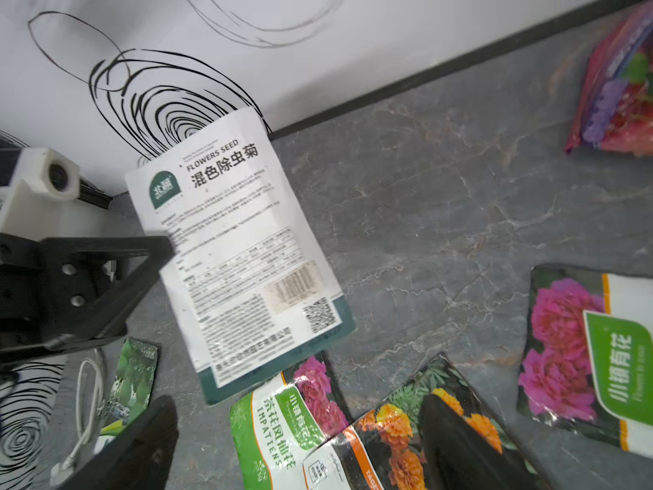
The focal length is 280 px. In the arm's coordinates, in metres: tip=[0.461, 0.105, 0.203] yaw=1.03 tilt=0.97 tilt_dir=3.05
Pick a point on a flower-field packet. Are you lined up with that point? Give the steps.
Flower-field packet: at (614, 366)
Spot straight below the gripper: (418, 383)
Offset right in the picture ~ 0.125 m
Offset up in the picture ~ 0.014 m
Picture right, in the arm's axes = (cos(yaw), sin(yaw)) = (cos(1.03), sin(1.03)) = (0.515, 0.857)
Picture up, in the arm's axes = (-sin(yaw), cos(yaw)) = (-0.857, 0.515)
Move = offset right * picture right + offset up * picture up = 0.125 * (0.515, 0.857) + 0.014 * (-0.857, 0.515) = (0.052, 0.114) m
Target = tip + move = (0.461, 0.105) + (0.052, 0.114) = (0.513, 0.219) m
Length of the move = sqrt(0.052**2 + 0.114**2) = 0.125 m
Lined up (within 0.02 m)? 0.125 >= 0.02, so no
